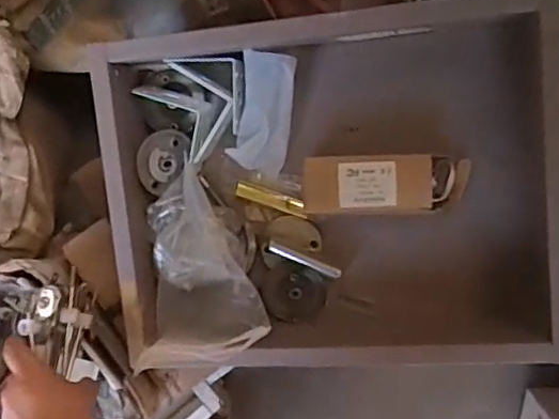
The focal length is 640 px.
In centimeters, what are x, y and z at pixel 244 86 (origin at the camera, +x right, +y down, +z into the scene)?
(-3.2, -11.2, 57.9)

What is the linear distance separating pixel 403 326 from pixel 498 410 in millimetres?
580

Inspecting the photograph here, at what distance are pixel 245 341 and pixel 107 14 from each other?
0.456 meters

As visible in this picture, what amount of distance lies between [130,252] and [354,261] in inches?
8.46

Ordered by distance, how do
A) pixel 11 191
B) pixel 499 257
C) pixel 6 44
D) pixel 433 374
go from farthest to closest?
1. pixel 433 374
2. pixel 11 191
3. pixel 6 44
4. pixel 499 257

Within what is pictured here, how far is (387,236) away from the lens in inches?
24.12

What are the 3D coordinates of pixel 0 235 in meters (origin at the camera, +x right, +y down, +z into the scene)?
(-0.298, 0.028, 0.678)

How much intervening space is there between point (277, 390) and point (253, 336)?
0.560 metres

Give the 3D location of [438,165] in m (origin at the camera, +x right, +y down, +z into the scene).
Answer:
(0.142, -0.040, 0.570)

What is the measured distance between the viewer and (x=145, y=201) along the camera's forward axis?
1.970 feet

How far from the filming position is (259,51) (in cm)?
55.9

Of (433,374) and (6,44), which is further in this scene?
(433,374)

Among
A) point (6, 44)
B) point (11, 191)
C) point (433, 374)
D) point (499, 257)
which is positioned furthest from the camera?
point (433, 374)

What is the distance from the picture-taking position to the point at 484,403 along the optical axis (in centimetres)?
108.5

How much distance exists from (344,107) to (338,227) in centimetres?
11.8

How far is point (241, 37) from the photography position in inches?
21.81

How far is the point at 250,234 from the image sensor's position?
0.596 m

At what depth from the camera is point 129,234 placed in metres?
0.581

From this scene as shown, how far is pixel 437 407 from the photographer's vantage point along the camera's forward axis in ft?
3.635

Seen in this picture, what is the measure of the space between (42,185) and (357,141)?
352 mm

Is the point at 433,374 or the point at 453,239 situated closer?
the point at 453,239

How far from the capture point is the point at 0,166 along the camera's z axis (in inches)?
26.94

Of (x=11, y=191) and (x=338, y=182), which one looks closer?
(x=338, y=182)
